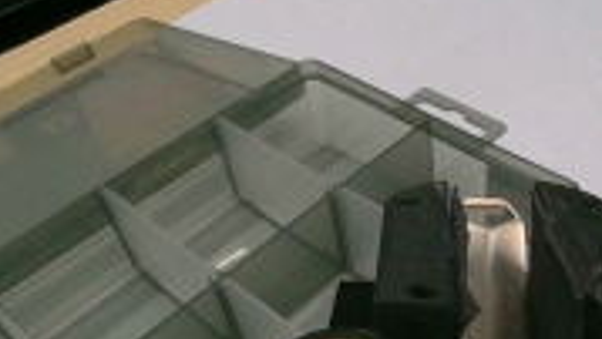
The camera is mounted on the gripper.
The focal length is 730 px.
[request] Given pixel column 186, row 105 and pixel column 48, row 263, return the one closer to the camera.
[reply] Pixel column 48, row 263
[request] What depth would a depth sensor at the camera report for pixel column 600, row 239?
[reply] Approximately 9 centimetres
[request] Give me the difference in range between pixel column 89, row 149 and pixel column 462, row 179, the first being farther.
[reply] Approximately 8 centimetres
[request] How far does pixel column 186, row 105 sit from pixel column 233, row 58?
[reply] Approximately 3 centimetres
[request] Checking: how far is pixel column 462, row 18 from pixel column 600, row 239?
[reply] Approximately 32 centimetres
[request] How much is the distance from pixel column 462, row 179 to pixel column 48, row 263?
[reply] Approximately 14 centimetres
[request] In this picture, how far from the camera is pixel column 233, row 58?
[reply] Approximately 35 centimetres
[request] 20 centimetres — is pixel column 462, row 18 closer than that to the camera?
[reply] Nope
